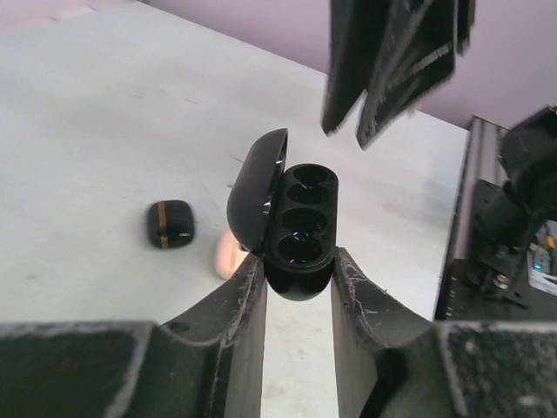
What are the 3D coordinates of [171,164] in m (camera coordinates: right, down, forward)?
(-0.123, -0.052, 0.443)

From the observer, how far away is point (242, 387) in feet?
0.239

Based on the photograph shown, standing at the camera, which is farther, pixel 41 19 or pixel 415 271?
pixel 41 19

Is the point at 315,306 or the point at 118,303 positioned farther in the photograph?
the point at 315,306

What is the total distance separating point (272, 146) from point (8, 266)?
0.951 feet

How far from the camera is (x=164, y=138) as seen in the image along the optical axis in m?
0.475

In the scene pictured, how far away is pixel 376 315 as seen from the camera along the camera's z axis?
7.9 centimetres

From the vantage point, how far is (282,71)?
66.3 centimetres

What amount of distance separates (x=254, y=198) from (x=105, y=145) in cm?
38.0

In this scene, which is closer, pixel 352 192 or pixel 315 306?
pixel 315 306

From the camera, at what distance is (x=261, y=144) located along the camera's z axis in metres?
0.146

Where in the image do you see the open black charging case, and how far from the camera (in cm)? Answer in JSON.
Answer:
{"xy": [307, 218], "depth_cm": 13.0}

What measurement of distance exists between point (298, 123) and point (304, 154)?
0.075 m

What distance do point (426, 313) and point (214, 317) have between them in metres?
0.319

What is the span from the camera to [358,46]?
221 mm

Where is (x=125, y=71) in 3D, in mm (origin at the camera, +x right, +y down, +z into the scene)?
(-225, -203, 573)

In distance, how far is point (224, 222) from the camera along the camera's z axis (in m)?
0.392

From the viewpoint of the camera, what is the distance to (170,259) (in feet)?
1.149
